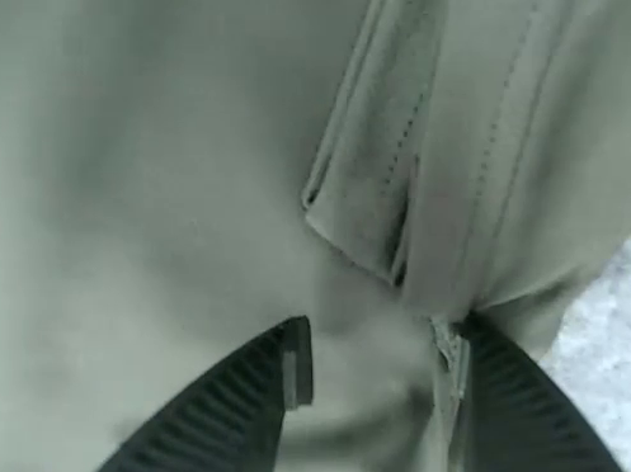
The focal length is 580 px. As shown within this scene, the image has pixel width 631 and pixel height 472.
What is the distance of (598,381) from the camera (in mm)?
137

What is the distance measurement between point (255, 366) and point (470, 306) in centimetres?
4.5

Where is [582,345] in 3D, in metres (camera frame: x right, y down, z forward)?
(0.060, 0.025, 0.129)

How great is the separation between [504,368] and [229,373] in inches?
1.96

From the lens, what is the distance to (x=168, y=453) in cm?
9.0

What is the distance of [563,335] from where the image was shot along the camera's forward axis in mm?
125

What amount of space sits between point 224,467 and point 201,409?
0.013m

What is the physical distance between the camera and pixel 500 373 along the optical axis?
0.101m

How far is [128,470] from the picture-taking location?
0.087 m

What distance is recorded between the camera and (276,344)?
0.116 meters

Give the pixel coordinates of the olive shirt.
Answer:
(194,126)

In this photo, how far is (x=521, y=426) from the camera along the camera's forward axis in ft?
0.295

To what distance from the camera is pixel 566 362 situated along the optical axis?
0.435 feet

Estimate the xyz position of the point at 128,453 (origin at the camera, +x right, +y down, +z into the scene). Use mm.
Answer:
(-28, 33, 90)
